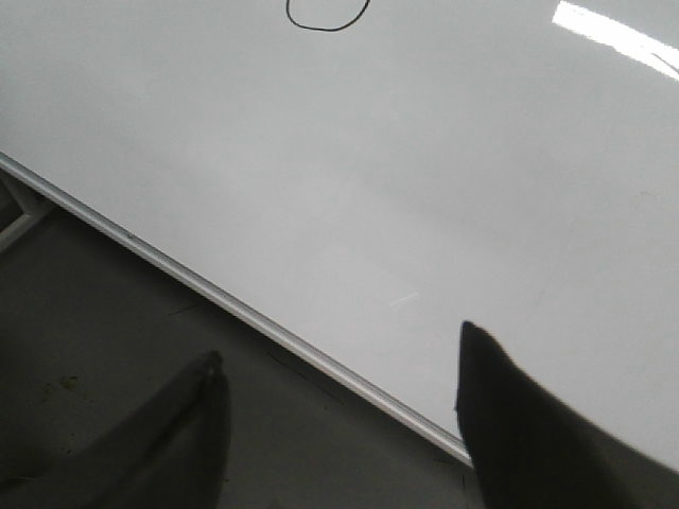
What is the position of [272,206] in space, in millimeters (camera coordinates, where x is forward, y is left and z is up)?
(448, 55, 31)

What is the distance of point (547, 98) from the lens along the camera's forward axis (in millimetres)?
335

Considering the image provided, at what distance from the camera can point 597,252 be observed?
35.2 cm

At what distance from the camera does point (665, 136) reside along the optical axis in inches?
12.44

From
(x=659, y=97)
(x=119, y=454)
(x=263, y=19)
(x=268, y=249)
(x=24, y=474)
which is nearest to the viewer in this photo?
(x=119, y=454)

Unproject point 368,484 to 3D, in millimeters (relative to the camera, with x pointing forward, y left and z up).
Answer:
(1083, -67, -498)

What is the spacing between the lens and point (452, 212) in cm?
38.4

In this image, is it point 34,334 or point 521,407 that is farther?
point 34,334

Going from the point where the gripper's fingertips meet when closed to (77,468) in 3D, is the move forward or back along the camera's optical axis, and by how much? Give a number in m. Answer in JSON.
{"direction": "back", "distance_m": 0.045}

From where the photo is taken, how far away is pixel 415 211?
0.396 meters

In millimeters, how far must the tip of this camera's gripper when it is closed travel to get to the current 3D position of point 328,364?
365

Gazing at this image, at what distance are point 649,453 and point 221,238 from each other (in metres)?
0.380

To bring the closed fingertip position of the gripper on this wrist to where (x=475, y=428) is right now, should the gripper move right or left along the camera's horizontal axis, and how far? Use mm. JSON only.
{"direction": "right", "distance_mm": 25}

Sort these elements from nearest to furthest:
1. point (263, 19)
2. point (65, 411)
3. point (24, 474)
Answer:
point (263, 19) → point (24, 474) → point (65, 411)

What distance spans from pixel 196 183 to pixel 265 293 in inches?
4.60

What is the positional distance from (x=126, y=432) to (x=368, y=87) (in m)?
0.336

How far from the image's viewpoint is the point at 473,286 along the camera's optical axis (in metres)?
0.395

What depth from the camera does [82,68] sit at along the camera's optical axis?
482 mm

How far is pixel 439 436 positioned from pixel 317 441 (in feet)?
2.396

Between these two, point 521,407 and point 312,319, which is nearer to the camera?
point 521,407

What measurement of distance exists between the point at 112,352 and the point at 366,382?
2.982 ft

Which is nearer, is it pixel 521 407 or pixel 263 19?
pixel 521 407

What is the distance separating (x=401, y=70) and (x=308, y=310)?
0.218 m

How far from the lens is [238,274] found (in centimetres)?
48.6

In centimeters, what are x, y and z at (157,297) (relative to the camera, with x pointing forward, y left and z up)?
(126.1, 43.0, -13.2)

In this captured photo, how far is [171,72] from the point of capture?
0.446 meters

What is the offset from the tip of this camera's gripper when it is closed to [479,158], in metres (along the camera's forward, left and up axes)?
(0.248, -0.096, 0.090)
